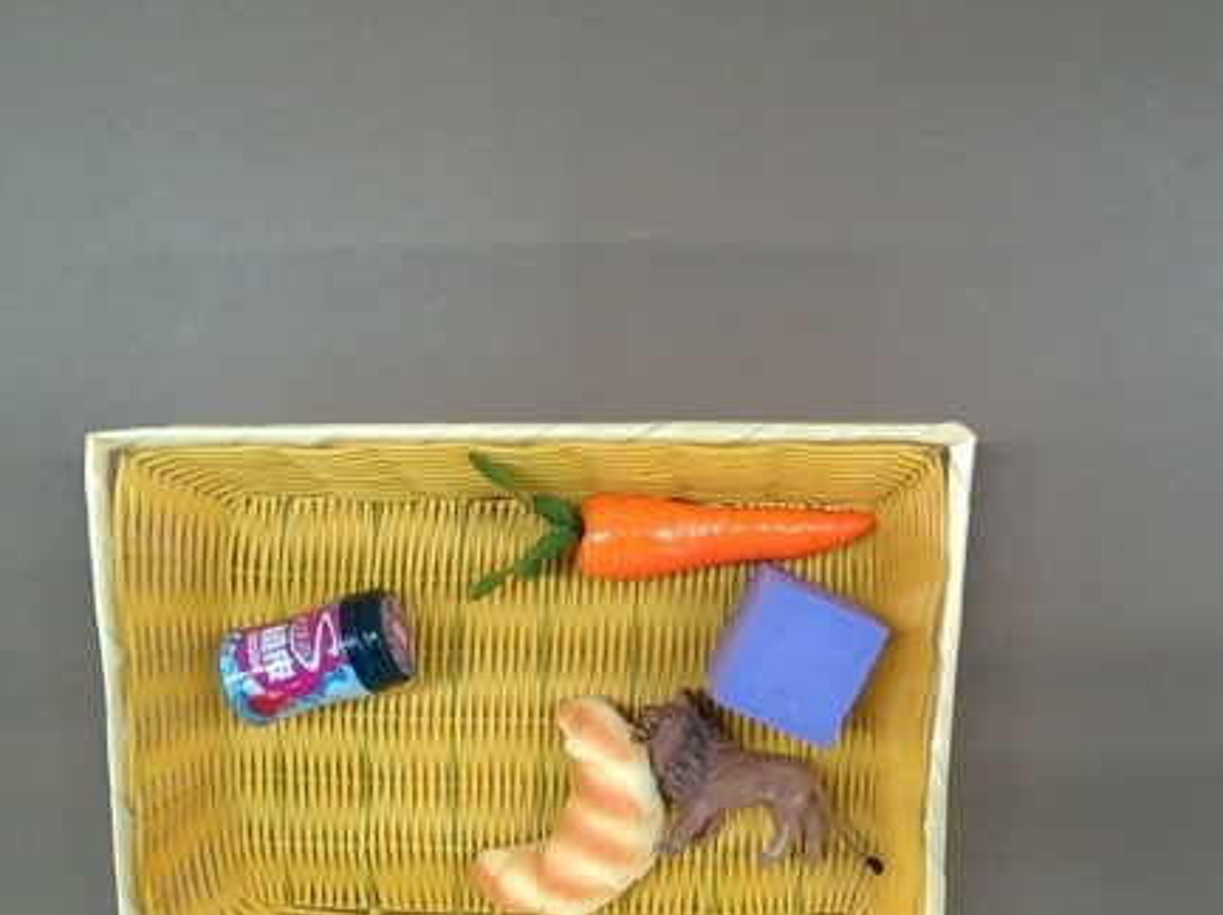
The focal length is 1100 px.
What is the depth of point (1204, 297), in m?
0.535
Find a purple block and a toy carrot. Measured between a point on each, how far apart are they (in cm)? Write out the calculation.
Purple block: pixel (795, 656), depth ≈ 49.1 cm
Toy carrot: pixel (619, 532), depth ≈ 50.9 cm
Offset in the image plane ≈ 9.8 cm
Depth offset = 50.9 - 49.1 = 1.8 cm
Distance = √(offset in the image plane² + depth offset²) = √(9.8² + 1.8²) = 10.0 cm
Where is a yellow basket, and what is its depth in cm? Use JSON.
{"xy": [337, 820], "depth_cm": 56.3}
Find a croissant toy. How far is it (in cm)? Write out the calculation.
Location: (563, 876)
Edges: (535, 913), (632, 738)
Size in pixels = √((632 - 535)² + (913 - 738)²) = 200 px
Physical size ≈ 10.1 cm
Depth = focal length · physical size / size in pixels = 1100 · 10.1 / 200 = 55.5 cm
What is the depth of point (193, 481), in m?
0.512
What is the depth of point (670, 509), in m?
0.516
